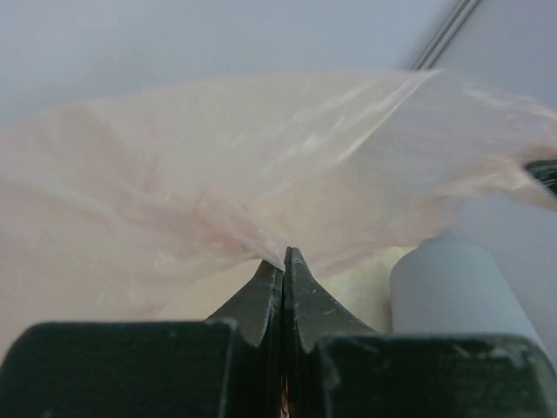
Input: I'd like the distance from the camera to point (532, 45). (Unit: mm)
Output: Point (532, 45) sits about 701 mm away.
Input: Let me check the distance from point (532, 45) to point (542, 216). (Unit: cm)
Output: I'd say 33.2 cm.
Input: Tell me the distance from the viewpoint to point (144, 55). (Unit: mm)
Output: Close to 517 mm.
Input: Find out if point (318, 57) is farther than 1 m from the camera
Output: no
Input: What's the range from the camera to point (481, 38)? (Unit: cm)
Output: I'd say 76.8 cm.
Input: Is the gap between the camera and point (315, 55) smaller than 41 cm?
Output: no
